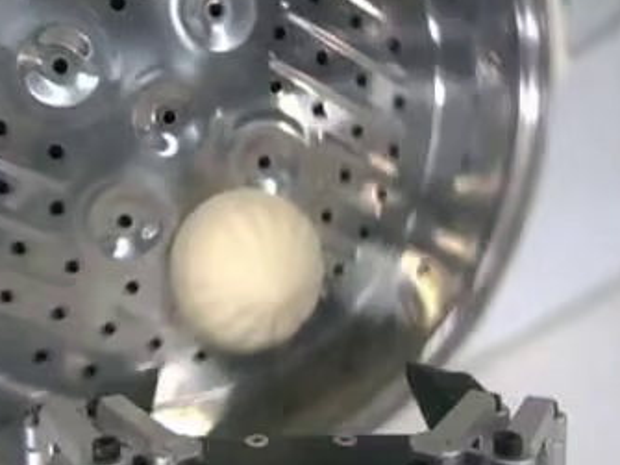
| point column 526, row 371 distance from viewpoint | 57.4 centimetres. |
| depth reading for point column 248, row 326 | 26.1 centimetres. |
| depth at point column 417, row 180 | 32.5 centimetres. |
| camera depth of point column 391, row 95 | 31.3 centimetres. |
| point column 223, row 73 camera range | 27.8 centimetres. |
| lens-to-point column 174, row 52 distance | 26.7 centimetres. |
